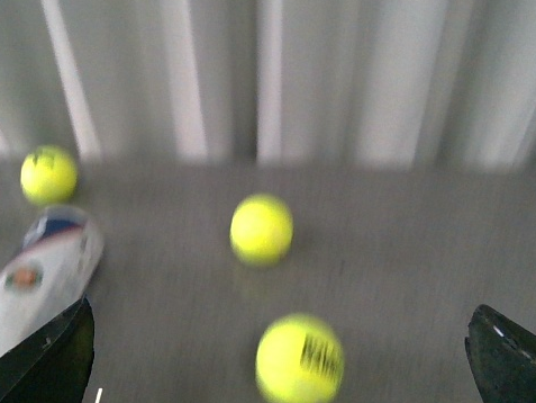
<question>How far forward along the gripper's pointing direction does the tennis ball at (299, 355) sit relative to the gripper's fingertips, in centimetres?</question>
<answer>15.5 cm</answer>
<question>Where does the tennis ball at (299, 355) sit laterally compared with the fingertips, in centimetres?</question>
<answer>3.7 cm right</answer>
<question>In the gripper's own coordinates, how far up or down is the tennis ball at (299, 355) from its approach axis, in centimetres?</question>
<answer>18.3 cm down</answer>
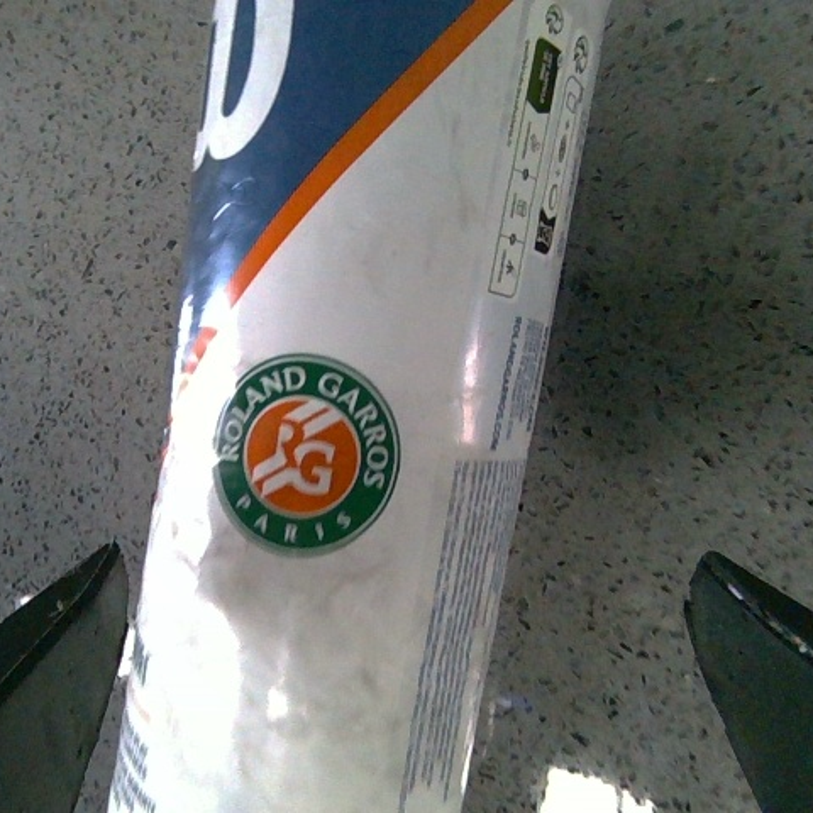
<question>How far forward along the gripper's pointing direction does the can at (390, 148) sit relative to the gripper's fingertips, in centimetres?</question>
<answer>2.1 cm</answer>
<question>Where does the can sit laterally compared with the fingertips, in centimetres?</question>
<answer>0.1 cm left</answer>
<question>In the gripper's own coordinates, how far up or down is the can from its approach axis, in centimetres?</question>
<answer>5.5 cm up</answer>
